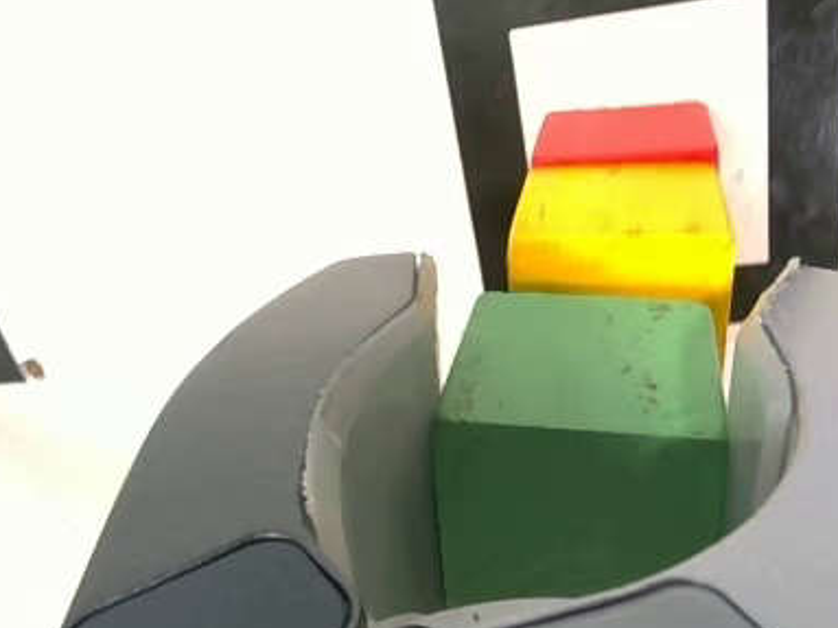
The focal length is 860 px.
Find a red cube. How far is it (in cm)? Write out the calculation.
Position in the image: (626, 138)
Endpoints: (538, 135), (713, 133)
Size in pixels = √((713 - 538)² + (135 - 133)²) = 175 px
True size ≈ 4.0 cm
Depth = focal length · true size / size in pixels = 860 · 4.0 / 175 = 19.7 cm
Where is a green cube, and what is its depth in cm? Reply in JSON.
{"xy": [578, 436], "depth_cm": 11.4}
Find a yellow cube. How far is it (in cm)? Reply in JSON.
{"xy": [622, 250], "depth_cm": 15.2}
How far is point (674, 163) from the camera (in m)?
0.180
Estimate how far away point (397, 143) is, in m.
0.233
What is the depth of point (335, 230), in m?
0.250
